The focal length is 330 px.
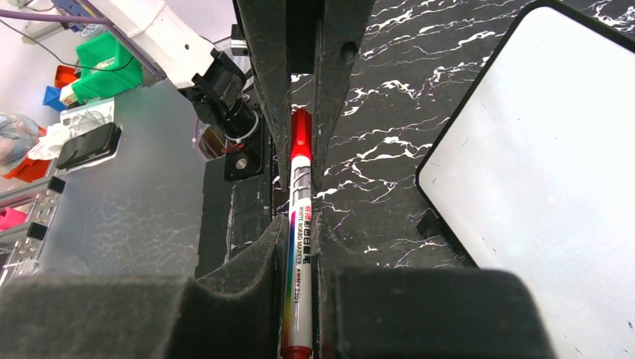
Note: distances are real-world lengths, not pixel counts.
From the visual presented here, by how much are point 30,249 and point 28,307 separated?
32.30 inches

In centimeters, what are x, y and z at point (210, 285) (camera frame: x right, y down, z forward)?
(-2.3, 2.2, 7.1)

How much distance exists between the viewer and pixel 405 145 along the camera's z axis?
1.458 feet

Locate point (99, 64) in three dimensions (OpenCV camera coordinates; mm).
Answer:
(-553, -300, 814)

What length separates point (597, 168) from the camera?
0.21 metres

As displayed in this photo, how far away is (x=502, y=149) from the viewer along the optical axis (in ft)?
0.90

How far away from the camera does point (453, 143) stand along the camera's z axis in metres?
0.32

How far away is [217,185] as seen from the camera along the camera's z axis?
534 mm

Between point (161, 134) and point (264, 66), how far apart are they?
595 millimetres

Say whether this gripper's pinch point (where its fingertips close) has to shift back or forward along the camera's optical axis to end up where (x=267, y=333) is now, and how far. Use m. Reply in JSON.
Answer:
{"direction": "back", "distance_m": 0.074}

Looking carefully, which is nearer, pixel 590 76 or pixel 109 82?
pixel 590 76

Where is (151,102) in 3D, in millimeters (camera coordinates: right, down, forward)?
(-380, -185, 737)

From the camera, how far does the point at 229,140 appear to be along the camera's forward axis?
0.56m

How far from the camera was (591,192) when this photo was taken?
0.22m

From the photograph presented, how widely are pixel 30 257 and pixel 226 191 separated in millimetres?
448

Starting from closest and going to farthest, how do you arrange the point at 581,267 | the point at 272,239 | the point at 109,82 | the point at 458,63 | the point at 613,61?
the point at 272,239 < the point at 613,61 < the point at 581,267 < the point at 458,63 < the point at 109,82

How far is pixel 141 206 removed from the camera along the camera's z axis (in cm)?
57.8

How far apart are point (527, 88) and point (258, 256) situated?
0.26m

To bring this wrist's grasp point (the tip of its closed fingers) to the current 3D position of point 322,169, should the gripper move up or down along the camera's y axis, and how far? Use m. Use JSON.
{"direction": "up", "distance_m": 0.025}

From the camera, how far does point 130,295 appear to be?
0.03 m

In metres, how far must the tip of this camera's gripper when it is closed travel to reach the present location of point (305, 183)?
0.02

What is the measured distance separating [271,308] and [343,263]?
22 mm

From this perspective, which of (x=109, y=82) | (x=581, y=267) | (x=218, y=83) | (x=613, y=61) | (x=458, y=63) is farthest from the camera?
(x=109, y=82)

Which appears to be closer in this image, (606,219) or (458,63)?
(606,219)

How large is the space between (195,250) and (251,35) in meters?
0.41

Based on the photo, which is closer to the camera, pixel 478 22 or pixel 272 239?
pixel 272 239

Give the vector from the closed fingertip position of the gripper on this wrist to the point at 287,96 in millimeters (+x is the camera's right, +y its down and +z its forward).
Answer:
(-7, -59, 7)
